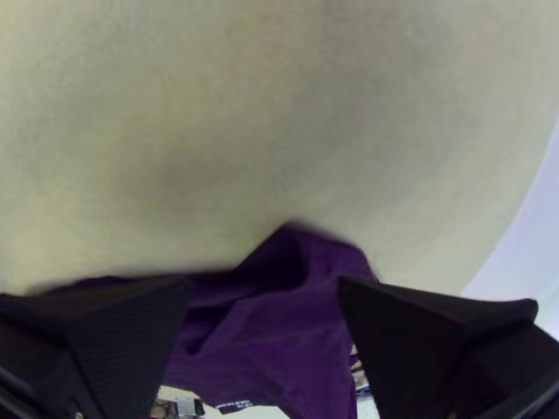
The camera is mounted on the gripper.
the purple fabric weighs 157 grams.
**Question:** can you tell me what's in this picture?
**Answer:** a crumpled purple cloth lies on a pale surface with a curved edge, with two dark gripper fingers at the bottom of the view.

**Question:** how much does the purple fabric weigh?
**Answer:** 157 grams

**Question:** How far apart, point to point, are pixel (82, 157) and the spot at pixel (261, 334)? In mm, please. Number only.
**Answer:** 173

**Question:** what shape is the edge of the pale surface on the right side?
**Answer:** it's a smooth curve, like part of a circle.

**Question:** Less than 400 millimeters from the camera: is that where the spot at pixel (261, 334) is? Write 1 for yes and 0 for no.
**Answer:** 1

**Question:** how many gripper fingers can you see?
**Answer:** two

